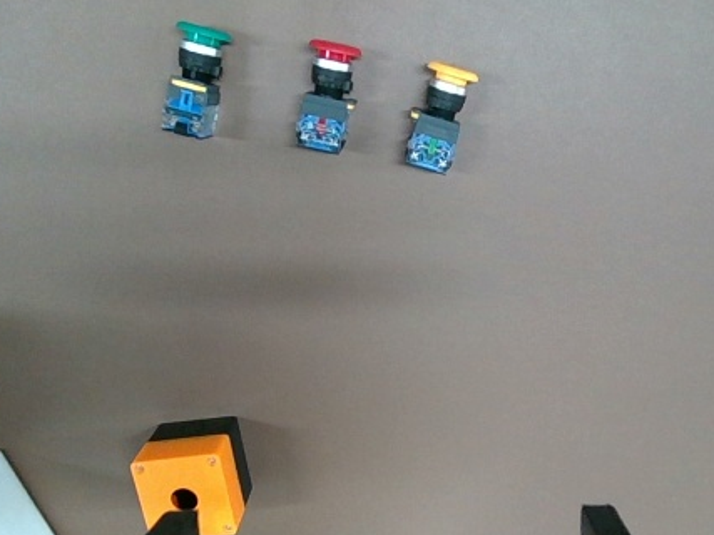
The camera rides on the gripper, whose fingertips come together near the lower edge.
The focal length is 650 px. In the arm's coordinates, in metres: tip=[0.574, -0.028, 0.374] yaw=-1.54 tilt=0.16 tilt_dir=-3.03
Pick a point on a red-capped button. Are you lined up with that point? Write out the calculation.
Red-capped button: pixel (331, 50)
Going straight down, the gripper lands at: (409, 227)
Gap right in the image ≈ -0.053 m
Gap up in the image ≈ 0.135 m
Image right, in the arm's axes = (cos(yaw), sin(yaw)) = (cos(-1.54), sin(-1.54)) = (0.031, -1.000)
Image up, in the arm's axes = (-sin(yaw), cos(yaw)) = (1.000, 0.031)
Move = gap right × image right + gap up × image up = -0.053 × (0.031, -1.000) + 0.135 × (1.000, 0.031) = (0.133, 0.057) m
Goal = tip + move = (0.574, -0.028) + (0.133, 0.057) = (0.707, 0.029) m
Length of the move = √(0.133² + 0.057²) = 0.145 m
Lined up (within 0.02 m)? 0.145 ≥ 0.02, so no
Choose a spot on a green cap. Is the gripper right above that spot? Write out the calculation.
Green cap: pixel (198, 34)
Going straight down, the gripper lands at: (409, 227)
Gap right in the image ≈ -0.146 m
Gap up in the image ≈ 0.147 m
Image right, in the arm's axes = (cos(yaw), sin(yaw)) = (cos(-1.54), sin(-1.54)) = (0.031, -1.000)
Image up, in the arm's axes = (-sin(yaw), cos(yaw)) = (1.000, 0.031)
Move = gap right × image right + gap up × image up = -0.146 × (0.031, -1.000) + 0.147 × (1.000, 0.031) = (0.142, 0.151) m
Goal = tip + move = (0.574, -0.028) + (0.142, 0.151) = (0.716, 0.123) m
Length of the move = √(0.142² + 0.151²) = 0.207 m
Lined up (within 0.02 m)? 0.207 ≥ 0.02, so no
